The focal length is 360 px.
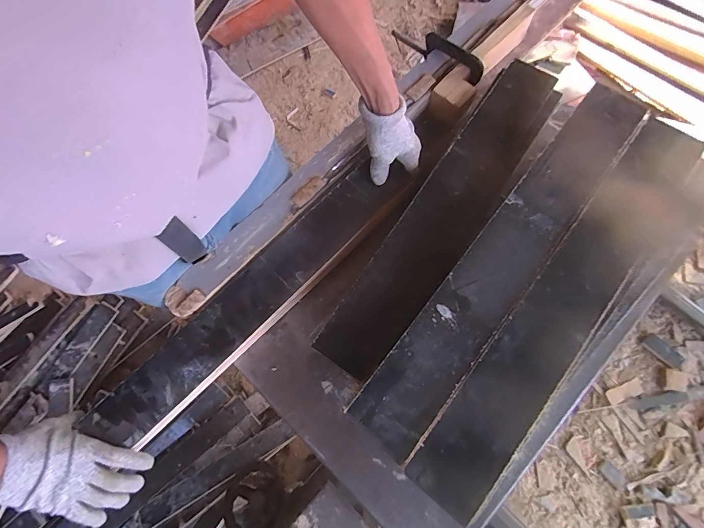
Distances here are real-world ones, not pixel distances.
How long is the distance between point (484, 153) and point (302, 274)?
0.337 metres

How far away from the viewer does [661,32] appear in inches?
58.45

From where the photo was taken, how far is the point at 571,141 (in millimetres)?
504

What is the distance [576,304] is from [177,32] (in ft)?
1.512

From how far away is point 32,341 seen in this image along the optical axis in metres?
1.264

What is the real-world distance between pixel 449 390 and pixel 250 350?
1.063 feet

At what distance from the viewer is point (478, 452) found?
1.270 ft

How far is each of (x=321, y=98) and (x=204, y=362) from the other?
4.718 ft

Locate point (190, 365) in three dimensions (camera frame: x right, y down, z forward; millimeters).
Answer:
(-235, 148, 532)

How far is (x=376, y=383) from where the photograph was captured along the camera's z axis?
41.0cm

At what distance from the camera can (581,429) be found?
23.36 inches

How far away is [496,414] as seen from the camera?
15.63 inches

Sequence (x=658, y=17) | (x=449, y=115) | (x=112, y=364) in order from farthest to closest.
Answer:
(x=658, y=17) > (x=112, y=364) > (x=449, y=115)

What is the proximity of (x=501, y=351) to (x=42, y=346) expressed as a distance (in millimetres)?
1472

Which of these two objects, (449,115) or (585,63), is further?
(585,63)

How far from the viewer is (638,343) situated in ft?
2.079

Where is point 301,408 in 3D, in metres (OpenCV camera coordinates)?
(-0.078, 0.220, 0.554)

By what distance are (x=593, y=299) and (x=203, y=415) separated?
1.064m

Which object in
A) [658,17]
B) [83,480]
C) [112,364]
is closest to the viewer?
[83,480]

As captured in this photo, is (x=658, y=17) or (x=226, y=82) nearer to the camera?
(x=226, y=82)

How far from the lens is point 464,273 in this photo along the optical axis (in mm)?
449

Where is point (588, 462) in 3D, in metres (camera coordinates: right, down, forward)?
(0.374, 0.314, 0.574)

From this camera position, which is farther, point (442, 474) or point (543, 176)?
point (543, 176)
